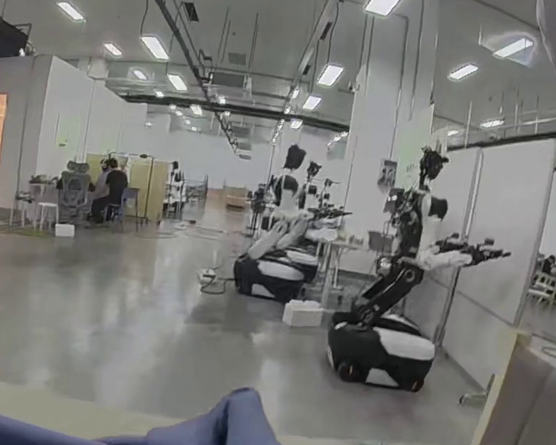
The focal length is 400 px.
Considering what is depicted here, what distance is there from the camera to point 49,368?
185.3 cm

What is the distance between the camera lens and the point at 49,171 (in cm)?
677.6

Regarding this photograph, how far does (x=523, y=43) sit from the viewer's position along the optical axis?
6.858m

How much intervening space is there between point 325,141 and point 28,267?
6.218 metres

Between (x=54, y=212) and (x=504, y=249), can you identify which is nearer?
(x=504, y=249)

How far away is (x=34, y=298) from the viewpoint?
287.5 centimetres

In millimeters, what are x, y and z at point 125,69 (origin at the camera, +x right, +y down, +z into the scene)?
(-3150, -3412, 8019)

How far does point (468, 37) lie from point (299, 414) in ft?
26.418

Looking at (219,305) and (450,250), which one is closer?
(450,250)

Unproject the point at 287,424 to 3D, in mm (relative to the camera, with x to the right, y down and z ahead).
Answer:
(65, 982, 1813)

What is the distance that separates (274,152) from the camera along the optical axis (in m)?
8.600

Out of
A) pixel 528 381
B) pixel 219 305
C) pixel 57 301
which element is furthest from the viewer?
pixel 219 305

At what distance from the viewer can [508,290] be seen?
8.171 ft

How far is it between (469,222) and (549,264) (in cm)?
755.3

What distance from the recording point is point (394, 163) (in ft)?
19.890

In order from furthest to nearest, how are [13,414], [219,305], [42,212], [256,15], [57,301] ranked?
1. [256,15]
2. [42,212]
3. [219,305]
4. [57,301]
5. [13,414]

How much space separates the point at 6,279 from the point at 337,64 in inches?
250.09

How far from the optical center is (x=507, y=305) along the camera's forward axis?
8.127ft

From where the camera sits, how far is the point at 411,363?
2375 mm

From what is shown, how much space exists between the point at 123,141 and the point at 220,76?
2.441 meters

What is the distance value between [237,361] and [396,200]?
1480 millimetres

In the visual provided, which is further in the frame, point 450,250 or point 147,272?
point 147,272

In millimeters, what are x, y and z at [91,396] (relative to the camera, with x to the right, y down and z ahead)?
(-915, 832, 1697)
